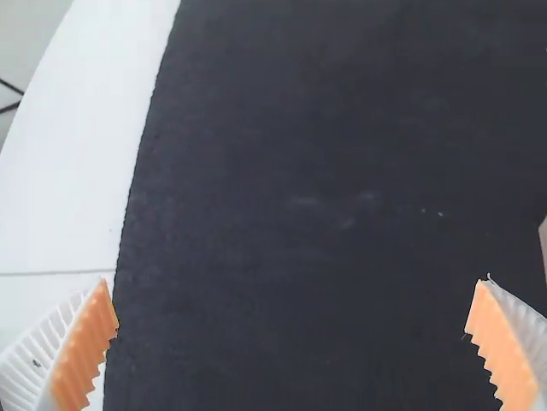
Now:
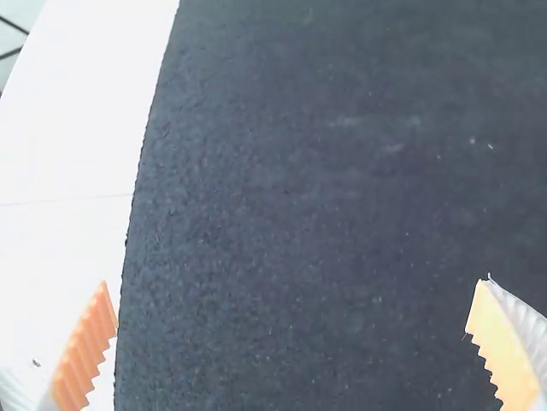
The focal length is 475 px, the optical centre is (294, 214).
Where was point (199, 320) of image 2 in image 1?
[176, 383]
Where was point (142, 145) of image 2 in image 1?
[123, 226]
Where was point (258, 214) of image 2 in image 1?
[225, 289]
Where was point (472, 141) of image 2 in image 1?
[423, 211]
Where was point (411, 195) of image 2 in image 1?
[363, 266]
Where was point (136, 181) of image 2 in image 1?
[118, 260]
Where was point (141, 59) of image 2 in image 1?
[120, 143]
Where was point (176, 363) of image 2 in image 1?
out of view
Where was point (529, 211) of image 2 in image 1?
[479, 271]
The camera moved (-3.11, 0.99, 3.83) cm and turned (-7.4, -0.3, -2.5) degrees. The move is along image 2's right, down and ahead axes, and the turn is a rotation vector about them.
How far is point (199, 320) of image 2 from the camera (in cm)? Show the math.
Same point in image 1: (176, 383)
Lens distortion: too large to triangulate
Estimated depth ~ 33.5 cm
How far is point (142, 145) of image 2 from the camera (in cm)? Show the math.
Same point in image 1: (123, 226)
Lens distortion: too large to triangulate
Estimated depth ~ 41.5 cm
